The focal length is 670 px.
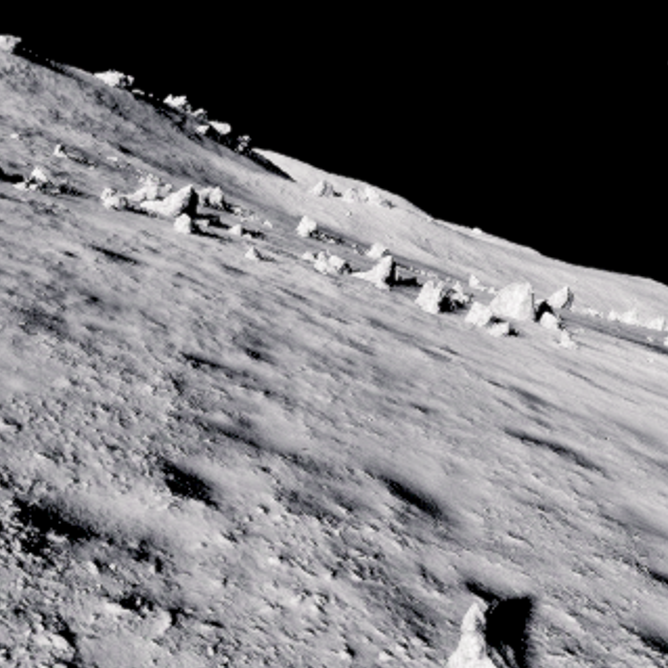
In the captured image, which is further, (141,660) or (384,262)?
(384,262)

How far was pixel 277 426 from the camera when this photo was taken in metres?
7.03

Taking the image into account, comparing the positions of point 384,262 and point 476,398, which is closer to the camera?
point 476,398

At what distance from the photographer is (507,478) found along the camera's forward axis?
7132 mm

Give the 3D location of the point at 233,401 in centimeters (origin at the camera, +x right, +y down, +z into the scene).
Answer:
(-98, 65, 743)

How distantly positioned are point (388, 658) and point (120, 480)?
232 cm

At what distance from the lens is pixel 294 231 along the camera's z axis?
42.8m

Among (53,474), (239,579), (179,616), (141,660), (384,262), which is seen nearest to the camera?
(141,660)

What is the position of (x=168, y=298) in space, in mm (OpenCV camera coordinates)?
(-2580, -650, 11498)

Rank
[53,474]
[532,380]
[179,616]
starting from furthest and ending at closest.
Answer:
1. [532,380]
2. [53,474]
3. [179,616]

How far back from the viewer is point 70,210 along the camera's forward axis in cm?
1934

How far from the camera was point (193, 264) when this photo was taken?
15.8 m

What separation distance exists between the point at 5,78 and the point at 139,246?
75.0 metres

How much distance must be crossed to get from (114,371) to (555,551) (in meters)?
4.65

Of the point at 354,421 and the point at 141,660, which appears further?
the point at 354,421

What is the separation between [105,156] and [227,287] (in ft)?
141

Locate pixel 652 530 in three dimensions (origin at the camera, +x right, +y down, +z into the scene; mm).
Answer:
(3243, 1980, 6637)

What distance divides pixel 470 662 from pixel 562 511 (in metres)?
3.10

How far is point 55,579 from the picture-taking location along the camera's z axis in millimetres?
4011

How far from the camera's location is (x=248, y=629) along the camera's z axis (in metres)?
3.94

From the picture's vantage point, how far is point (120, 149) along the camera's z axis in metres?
65.3

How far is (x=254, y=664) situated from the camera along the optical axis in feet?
12.1

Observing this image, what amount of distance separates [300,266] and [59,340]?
1318 centimetres
